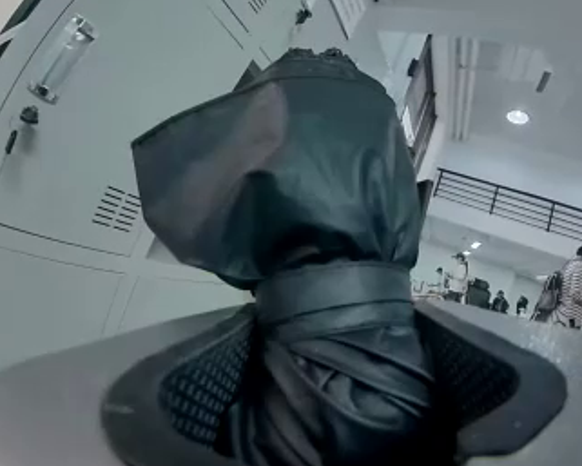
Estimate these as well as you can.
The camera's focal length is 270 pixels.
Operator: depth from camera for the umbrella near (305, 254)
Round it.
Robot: Close to 10 cm.
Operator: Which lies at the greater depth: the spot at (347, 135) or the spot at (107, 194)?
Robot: Farther: the spot at (107, 194)
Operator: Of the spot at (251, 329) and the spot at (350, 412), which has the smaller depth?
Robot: Should be the spot at (350, 412).
